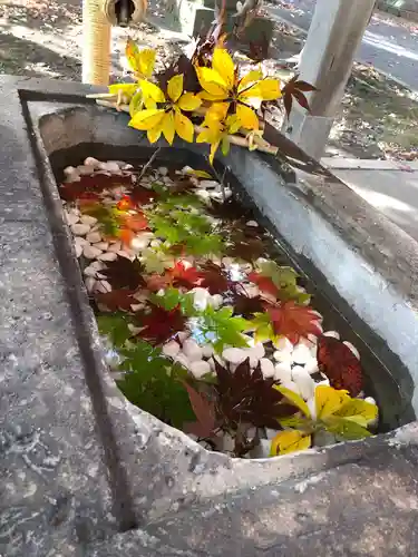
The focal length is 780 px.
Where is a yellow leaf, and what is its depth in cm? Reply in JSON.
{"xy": [358, 411], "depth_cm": 98.5}
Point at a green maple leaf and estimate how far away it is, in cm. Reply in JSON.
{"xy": [155, 383], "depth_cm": 99.1}
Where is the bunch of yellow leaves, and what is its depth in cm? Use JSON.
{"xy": [322, 419], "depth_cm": 96.4}
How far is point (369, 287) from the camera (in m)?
1.128
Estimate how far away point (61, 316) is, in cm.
87.0
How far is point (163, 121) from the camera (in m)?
1.238
